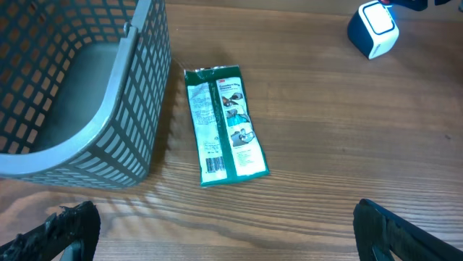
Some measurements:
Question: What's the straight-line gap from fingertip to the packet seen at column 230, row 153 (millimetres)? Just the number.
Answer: 388

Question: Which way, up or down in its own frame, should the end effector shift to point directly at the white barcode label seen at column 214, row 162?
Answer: down

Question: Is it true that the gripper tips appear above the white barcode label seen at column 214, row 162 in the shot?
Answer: no

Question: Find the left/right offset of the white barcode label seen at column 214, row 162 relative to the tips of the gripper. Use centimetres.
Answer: left: 3.5

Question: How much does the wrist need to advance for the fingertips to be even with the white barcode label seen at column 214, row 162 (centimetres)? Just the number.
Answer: 32.5

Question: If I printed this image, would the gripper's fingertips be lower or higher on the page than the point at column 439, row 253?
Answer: higher

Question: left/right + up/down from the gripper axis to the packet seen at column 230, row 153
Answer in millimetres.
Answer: left: 4, down: 181

